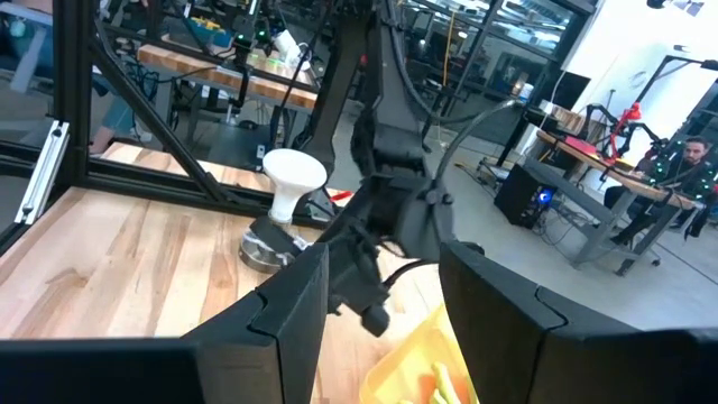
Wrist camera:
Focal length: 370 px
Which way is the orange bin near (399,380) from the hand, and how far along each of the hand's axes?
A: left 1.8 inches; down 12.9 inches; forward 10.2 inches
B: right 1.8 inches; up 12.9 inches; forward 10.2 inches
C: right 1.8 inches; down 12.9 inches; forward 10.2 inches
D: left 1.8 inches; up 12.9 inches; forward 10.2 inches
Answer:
C
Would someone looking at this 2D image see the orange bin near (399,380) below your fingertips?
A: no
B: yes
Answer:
B
